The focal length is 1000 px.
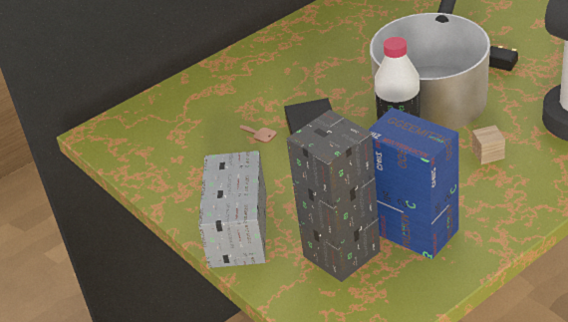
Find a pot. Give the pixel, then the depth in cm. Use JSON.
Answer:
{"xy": [443, 56], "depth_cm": 152.6}

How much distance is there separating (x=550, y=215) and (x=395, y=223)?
20.4 cm

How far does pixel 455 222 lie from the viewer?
4.104 ft

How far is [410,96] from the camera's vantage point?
4.296ft

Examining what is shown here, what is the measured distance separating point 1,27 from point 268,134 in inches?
16.43

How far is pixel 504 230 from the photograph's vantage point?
1.26 meters

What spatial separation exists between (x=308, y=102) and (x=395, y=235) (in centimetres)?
30.2

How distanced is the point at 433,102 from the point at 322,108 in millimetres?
168

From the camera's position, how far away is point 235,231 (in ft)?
4.02

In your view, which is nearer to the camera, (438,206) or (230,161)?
(438,206)

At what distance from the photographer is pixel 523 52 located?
60.99 inches

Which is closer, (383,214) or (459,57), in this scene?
(383,214)

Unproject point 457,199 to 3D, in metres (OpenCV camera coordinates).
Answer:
(0.214, 0.048, 1.231)

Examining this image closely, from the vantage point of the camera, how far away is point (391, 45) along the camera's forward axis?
1284 mm

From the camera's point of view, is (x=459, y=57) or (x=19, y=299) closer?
(x=459, y=57)

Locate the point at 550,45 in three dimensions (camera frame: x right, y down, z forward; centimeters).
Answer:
(41.6, -18.1, 155.5)

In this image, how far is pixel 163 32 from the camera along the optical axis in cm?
167.6

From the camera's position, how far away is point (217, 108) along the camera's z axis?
1527 mm

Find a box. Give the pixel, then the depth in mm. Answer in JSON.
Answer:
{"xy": [233, 209], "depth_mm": 1233}

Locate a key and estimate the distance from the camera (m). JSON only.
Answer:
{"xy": [261, 134], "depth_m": 1.460}
